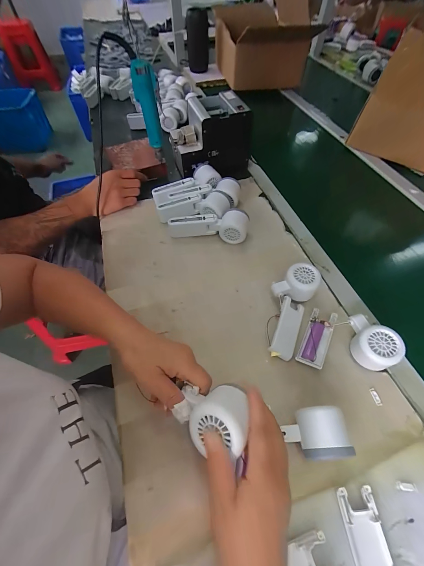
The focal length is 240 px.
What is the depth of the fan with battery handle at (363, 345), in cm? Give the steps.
Edges: (302, 341), (406, 350)
Real span ≈ 15.9 cm
Span in pixels = √((406 - 302)² + (350 - 341)²) = 104 px
Distance from the camera = focal length · real span / span in pixels = 240 · 15.9 / 104 = 36.7 cm
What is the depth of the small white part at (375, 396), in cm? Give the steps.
Edges: (371, 388), (380, 406)
Real span ≈ 3.0 cm
Span in pixels = √((380 - 371)² + (406 - 388)²) = 20 px
Distance from the camera = focal length · real span / span in pixels = 240 · 3.0 / 20 = 36.0 cm
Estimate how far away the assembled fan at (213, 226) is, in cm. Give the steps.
Edges: (168, 226), (249, 226)
Real span ≈ 17.4 cm
Span in pixels = 249 - 168 = 81 px
Distance from the camera = focal length · real span / span in pixels = 240 · 17.4 / 81 = 51.6 cm
